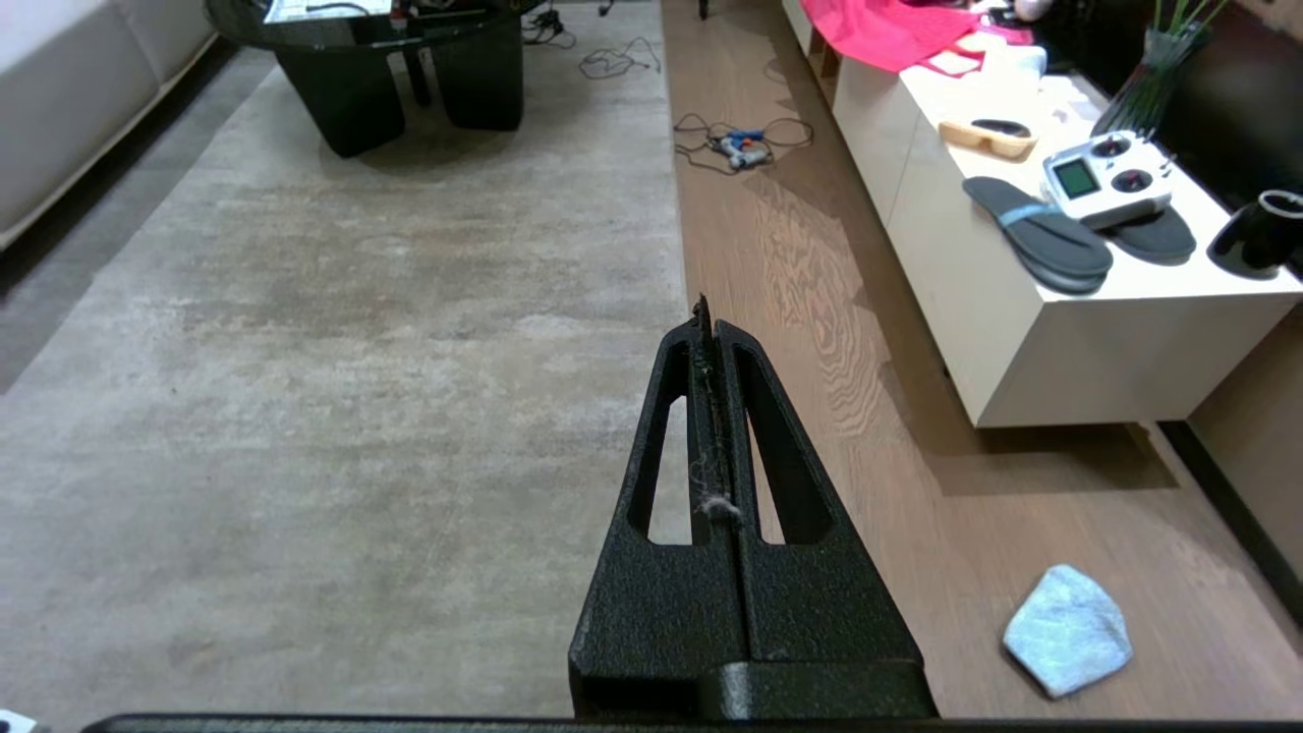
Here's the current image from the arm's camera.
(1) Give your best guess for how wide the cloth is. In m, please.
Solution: 0.167
